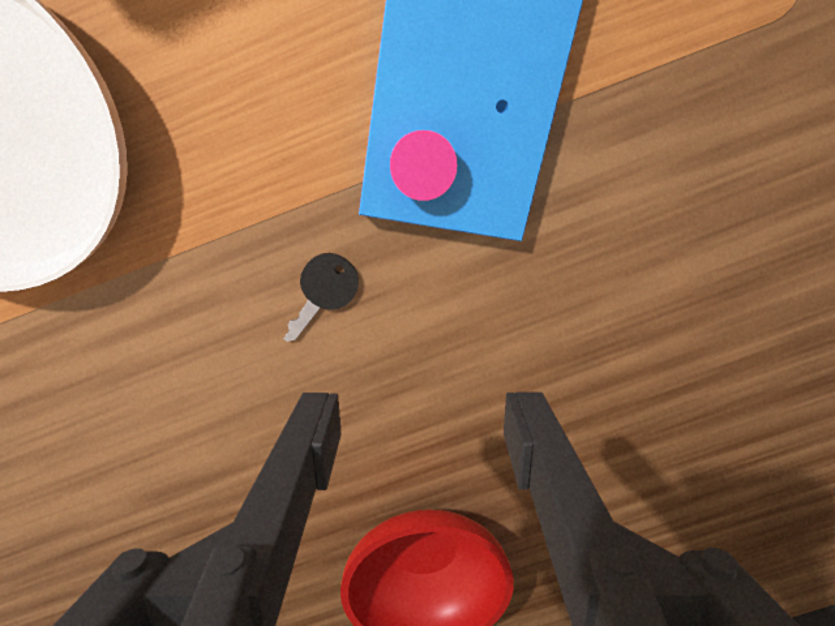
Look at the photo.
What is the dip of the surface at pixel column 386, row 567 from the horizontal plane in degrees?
26
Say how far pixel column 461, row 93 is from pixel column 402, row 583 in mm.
249
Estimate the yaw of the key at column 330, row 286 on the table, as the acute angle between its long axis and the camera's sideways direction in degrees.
70
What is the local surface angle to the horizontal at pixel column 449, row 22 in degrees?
0
